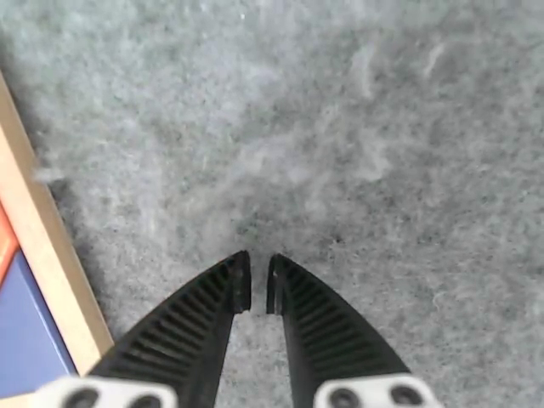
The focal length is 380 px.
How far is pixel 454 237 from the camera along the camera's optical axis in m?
0.123

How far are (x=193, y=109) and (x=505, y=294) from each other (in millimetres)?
117

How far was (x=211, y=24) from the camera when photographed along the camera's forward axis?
0.360ft

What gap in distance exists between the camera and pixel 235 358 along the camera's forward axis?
0.138 m

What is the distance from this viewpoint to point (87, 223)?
0.419 feet

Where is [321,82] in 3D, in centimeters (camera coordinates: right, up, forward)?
(1.6, 3.4, 11.2)

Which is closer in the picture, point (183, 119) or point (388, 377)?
point (388, 377)

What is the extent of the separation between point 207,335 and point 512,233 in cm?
9.9

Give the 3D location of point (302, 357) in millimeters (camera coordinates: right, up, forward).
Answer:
(8, -35, 87)

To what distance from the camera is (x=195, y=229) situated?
126mm

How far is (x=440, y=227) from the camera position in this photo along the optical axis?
0.123 metres

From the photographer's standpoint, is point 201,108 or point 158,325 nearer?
point 158,325

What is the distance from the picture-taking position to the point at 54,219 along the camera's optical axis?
12.2cm

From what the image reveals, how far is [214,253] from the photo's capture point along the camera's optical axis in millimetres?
128

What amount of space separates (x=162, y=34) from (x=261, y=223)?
6.3 cm

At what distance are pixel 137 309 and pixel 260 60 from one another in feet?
0.304

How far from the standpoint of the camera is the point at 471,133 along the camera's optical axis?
115 mm

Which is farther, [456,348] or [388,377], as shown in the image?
[456,348]

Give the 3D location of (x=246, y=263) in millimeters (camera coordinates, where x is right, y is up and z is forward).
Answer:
(-7, -19, 117)

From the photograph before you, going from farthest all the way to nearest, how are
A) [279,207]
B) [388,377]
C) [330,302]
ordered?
1. [279,207]
2. [330,302]
3. [388,377]

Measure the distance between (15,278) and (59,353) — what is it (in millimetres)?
29

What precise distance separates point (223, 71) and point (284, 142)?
27mm

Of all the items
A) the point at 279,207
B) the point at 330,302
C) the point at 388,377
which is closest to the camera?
the point at 388,377
